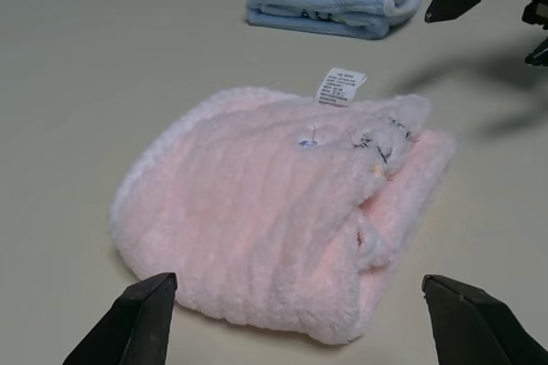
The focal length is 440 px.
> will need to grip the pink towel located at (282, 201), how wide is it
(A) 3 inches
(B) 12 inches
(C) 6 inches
C
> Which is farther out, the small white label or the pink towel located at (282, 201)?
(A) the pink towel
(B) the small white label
B
